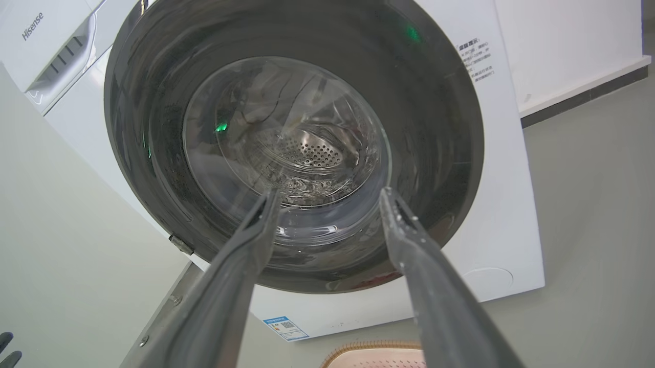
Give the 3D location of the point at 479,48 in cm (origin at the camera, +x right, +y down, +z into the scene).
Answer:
(15.6, -13.5, 24.8)

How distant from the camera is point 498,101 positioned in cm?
27.3

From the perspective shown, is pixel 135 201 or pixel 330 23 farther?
pixel 135 201

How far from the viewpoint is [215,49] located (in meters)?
0.28

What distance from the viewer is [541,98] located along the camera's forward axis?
0.74 m

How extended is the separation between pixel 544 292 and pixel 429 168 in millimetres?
436

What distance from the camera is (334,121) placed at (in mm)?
366

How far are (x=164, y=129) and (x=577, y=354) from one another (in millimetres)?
736

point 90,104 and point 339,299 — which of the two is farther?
point 339,299

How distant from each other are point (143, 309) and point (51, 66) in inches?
43.78

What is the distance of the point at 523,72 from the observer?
2.329 ft

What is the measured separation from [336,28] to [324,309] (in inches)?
21.46

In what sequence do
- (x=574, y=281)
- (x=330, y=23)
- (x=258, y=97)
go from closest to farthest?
(x=330, y=23)
(x=258, y=97)
(x=574, y=281)

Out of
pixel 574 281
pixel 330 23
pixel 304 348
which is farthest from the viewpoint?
pixel 304 348

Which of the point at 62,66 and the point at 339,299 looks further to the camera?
the point at 339,299

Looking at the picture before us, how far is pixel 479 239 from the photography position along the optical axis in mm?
408

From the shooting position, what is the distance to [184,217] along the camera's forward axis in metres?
0.42

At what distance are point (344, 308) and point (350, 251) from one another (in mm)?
218

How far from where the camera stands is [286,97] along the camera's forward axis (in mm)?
349

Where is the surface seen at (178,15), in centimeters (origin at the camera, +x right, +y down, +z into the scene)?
(-15.5, -17.8, 26.2)

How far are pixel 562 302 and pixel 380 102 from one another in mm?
537

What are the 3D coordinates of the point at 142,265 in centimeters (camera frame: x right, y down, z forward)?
(-82.8, 37.6, 113.6)

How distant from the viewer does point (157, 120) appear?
33.3 centimetres
